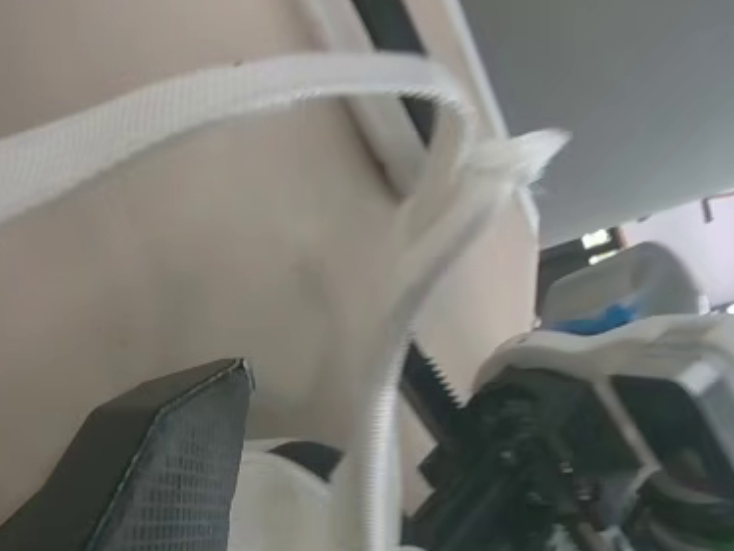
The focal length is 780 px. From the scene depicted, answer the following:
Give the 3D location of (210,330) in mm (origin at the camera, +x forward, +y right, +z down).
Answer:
(214, -42, 15)

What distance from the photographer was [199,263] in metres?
0.221

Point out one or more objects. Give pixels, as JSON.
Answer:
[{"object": "strap", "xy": [389, 410]}]

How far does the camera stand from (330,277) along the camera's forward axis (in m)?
0.300

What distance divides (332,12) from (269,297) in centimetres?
14.9

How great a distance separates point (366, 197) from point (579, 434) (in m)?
0.185

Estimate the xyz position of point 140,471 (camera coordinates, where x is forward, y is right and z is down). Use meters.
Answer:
(0.069, -0.020, 0.017)

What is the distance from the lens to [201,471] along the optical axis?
8.4 centimetres

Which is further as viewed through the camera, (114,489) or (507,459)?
(507,459)

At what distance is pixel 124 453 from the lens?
7.0cm

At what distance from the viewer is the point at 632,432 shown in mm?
210

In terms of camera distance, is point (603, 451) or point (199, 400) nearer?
point (199, 400)

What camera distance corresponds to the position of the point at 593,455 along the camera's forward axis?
213 mm

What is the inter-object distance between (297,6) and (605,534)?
251 mm

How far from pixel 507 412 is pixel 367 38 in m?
0.189

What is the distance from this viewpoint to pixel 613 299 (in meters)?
0.262

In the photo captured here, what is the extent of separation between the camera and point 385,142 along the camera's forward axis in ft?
1.208
